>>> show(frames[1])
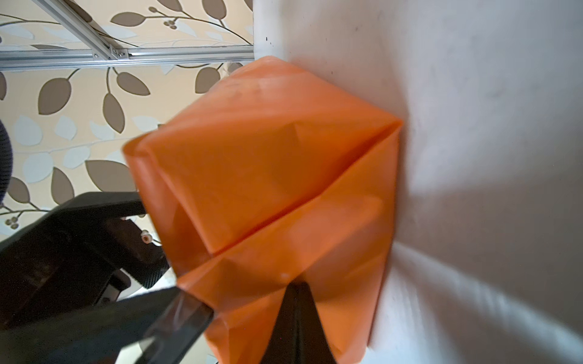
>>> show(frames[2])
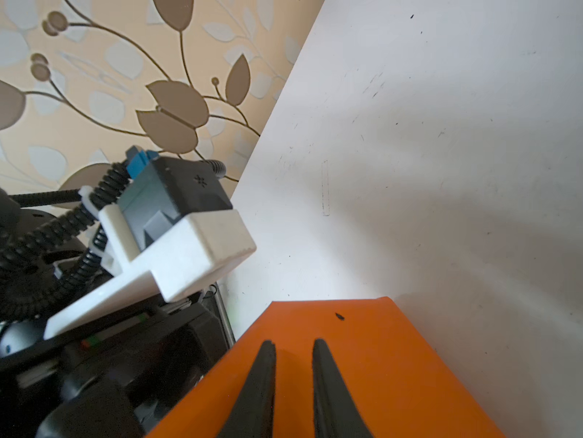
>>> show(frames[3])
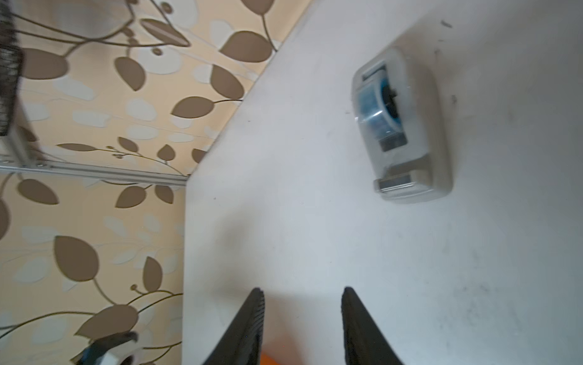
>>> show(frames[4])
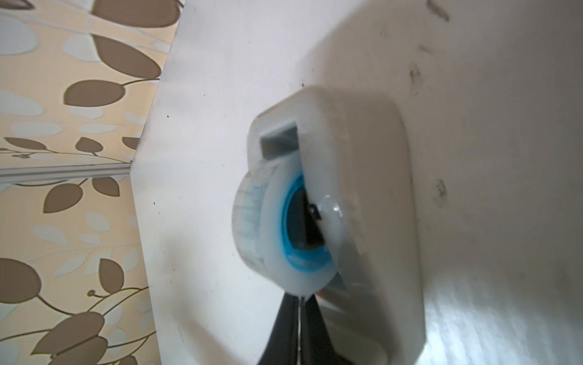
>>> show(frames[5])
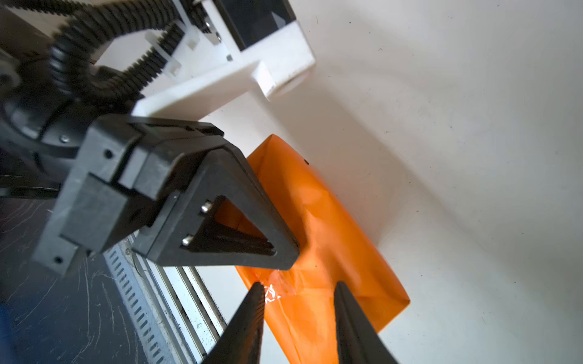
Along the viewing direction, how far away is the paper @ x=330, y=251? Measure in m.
Approximately 0.126m.
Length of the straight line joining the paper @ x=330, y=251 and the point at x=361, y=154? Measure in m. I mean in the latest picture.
Approximately 0.161m.
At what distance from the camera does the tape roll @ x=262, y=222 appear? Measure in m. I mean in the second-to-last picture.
Approximately 0.063m.
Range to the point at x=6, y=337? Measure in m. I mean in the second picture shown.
Approximately 0.126m.
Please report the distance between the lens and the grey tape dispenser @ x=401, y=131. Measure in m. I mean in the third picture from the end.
Approximately 0.161m.
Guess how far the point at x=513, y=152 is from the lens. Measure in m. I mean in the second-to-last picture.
Approximately 0.070m.
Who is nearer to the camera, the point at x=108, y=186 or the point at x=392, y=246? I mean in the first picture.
The point at x=392, y=246.
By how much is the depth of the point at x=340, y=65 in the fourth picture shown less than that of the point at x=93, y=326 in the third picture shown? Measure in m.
0.537m.
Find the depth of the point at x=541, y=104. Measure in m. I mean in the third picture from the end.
Approximately 0.129m.
